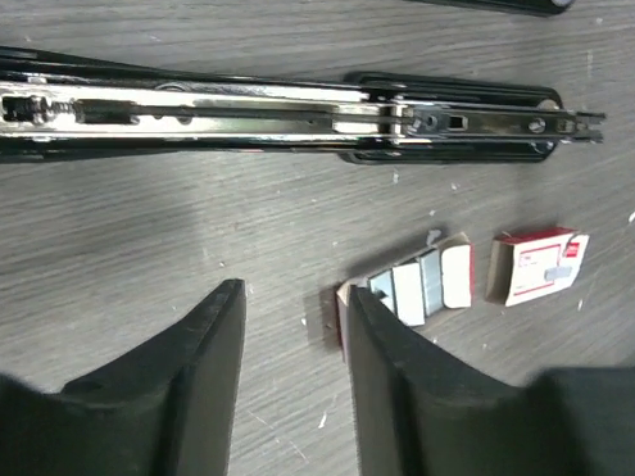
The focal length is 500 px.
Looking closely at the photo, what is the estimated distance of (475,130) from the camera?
0.697 ft

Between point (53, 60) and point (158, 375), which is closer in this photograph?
point (158, 375)

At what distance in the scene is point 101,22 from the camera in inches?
5.73

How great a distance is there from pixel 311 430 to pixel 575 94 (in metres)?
0.245

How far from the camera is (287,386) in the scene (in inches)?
8.84

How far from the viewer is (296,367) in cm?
22.5

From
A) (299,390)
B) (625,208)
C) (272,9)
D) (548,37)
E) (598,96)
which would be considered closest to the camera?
(272,9)

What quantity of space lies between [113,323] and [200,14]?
0.353ft

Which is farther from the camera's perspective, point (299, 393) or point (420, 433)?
point (299, 393)

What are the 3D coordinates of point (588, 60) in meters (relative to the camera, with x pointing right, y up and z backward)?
(0.161, 0.105, -0.301)

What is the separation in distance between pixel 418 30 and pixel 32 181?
0.540 feet

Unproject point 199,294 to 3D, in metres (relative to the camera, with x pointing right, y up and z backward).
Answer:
(-0.044, -0.021, -0.187)

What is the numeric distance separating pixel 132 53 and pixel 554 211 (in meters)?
0.270

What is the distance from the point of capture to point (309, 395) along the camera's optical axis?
234 mm

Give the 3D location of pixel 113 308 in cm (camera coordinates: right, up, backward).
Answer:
(-7.0, -2.4, -16.9)

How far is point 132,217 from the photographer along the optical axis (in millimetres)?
165

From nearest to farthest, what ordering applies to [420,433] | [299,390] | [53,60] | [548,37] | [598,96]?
1. [420,433]
2. [53,60]
3. [299,390]
4. [548,37]
5. [598,96]

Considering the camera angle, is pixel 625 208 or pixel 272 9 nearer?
pixel 272 9

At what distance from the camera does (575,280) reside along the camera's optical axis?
14.17 inches

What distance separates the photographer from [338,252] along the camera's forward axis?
223mm

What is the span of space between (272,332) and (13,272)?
102mm

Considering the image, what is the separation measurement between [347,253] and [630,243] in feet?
0.951

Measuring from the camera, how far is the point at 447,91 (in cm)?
22.2
